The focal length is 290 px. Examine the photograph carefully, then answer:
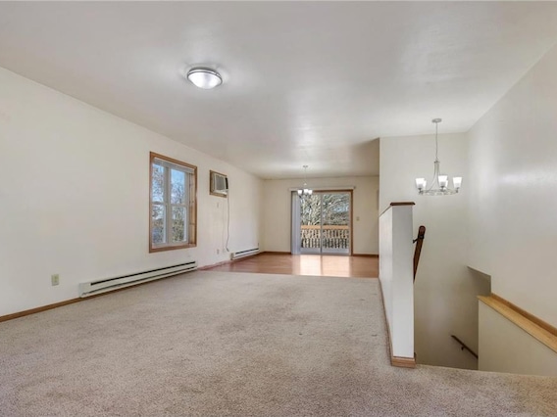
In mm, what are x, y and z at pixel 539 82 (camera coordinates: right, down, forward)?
(2343, -1128, 2481)

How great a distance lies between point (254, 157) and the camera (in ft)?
21.3

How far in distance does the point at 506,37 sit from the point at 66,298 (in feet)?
16.3

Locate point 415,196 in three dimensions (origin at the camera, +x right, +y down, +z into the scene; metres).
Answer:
(2.29, -0.20, 4.72)

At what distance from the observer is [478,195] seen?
3.98 m

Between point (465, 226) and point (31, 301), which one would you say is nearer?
point (31, 301)

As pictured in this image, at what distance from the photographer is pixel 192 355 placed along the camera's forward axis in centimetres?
209

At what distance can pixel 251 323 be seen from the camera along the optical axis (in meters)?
2.75

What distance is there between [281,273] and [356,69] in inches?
154

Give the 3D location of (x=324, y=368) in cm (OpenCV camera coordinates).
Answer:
(30, 105, 188)

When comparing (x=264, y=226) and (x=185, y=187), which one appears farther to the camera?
(x=264, y=226)

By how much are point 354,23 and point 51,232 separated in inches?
144

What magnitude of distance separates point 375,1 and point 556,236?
2281 mm

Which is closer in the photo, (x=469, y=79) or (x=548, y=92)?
(x=548, y=92)

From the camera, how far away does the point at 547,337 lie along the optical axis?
2.26 meters

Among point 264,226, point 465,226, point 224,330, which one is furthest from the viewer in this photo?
point 264,226

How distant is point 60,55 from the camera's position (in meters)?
2.59

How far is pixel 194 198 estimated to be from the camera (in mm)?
5836

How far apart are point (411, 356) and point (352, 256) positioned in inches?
263

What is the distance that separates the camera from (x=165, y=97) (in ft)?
11.2

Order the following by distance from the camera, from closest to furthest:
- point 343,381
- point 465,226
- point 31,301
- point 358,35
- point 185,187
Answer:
point 343,381
point 358,35
point 31,301
point 465,226
point 185,187

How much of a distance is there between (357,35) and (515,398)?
8.33 ft

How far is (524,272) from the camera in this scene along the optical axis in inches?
107
